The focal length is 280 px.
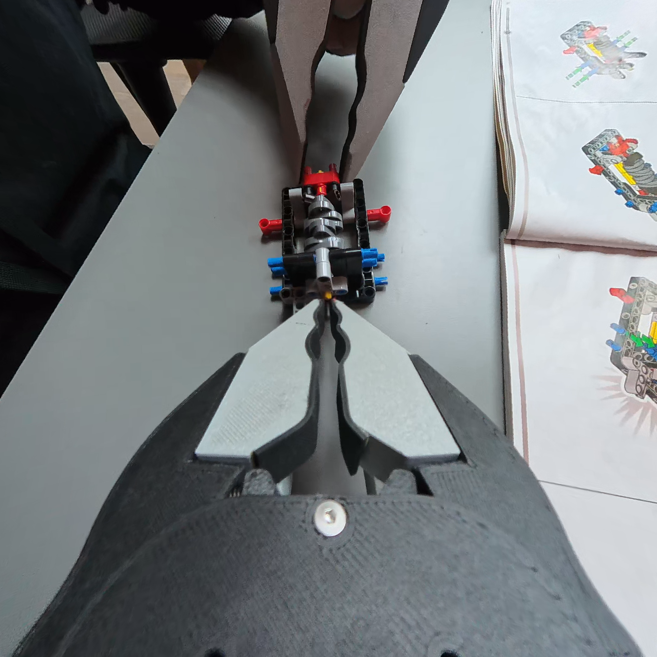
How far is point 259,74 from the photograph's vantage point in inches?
9.91

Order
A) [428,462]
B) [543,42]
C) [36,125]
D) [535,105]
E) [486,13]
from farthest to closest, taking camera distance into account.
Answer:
[486,13]
[543,42]
[535,105]
[36,125]
[428,462]

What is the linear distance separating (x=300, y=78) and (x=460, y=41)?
0.660ft

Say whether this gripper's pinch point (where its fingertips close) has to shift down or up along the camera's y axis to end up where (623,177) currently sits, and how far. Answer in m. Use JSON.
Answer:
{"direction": "up", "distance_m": 0.080}

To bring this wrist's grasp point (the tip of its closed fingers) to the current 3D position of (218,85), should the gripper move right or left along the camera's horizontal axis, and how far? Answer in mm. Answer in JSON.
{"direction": "left", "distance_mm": 100}

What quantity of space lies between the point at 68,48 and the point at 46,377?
0.684ft

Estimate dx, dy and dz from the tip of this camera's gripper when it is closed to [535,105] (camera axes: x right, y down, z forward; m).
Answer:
(0.149, -0.146, 0.046)

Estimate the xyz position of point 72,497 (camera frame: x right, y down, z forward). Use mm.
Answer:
(-137, 91, 148)

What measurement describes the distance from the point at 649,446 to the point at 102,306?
314 millimetres

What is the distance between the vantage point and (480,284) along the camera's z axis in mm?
166

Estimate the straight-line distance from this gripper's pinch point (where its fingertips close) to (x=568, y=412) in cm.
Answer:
13.1

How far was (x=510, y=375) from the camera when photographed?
0.468ft

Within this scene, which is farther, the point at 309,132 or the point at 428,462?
the point at 309,132

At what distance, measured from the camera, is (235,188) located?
0.689 ft

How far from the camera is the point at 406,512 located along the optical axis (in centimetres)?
5.1

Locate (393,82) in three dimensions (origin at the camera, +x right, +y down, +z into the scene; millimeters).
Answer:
(34, -131, 147)

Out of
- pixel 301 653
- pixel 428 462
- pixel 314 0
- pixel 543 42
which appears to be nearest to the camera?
pixel 301 653

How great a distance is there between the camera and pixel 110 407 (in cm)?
16.2

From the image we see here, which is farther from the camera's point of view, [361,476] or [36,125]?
[36,125]

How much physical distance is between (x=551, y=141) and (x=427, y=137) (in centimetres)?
8.0

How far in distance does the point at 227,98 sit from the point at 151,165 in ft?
0.300

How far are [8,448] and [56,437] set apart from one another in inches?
1.15

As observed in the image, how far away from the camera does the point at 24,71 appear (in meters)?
0.155

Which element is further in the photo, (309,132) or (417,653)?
(309,132)

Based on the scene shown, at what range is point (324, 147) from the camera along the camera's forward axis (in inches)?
8.46

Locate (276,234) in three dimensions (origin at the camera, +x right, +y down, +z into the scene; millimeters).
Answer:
(-36, -65, 192)

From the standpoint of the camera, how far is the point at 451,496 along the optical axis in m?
0.057
